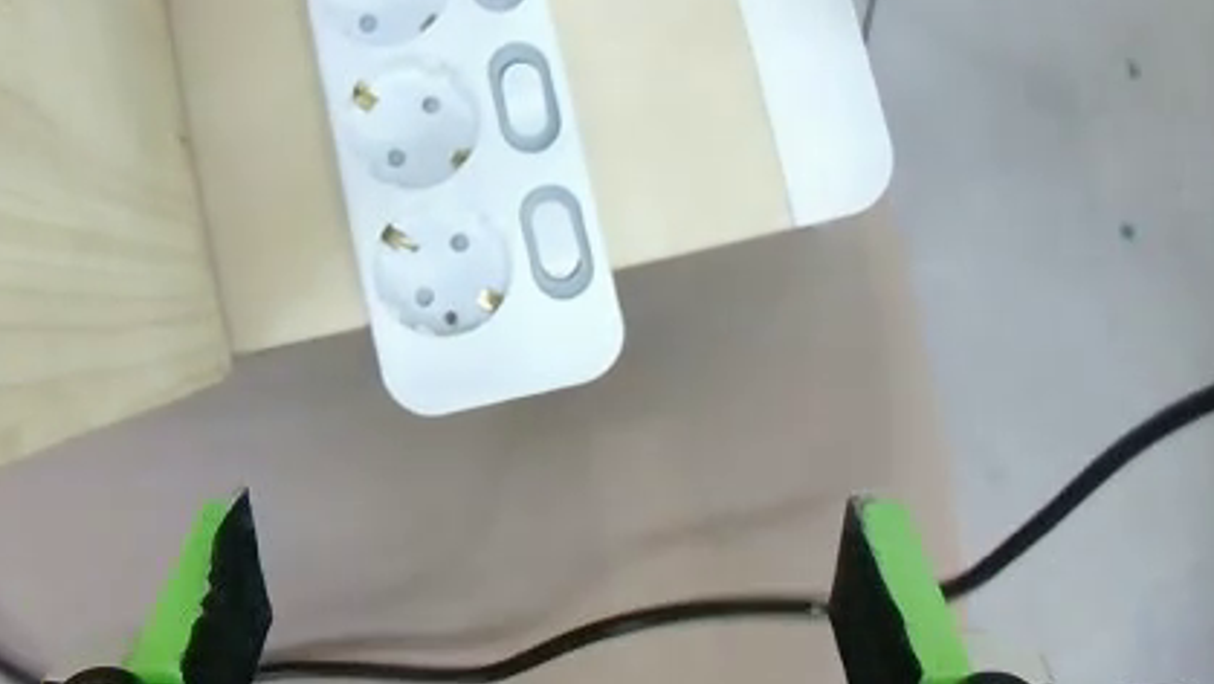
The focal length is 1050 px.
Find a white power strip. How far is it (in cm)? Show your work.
Pixel: (476, 224)
Opposite edges: (335, 131), (567, 78)
Span in pixels = sqrt((567 - 335)^2 + (131 - 78)^2) = 238 px
Real span ≈ 6.7 cm
Depth = focal length * real span / span in pixels = 1050 * 6.7 / 238 = 29.6 cm
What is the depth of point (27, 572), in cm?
36.4
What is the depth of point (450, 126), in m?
0.294
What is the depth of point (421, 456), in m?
0.377
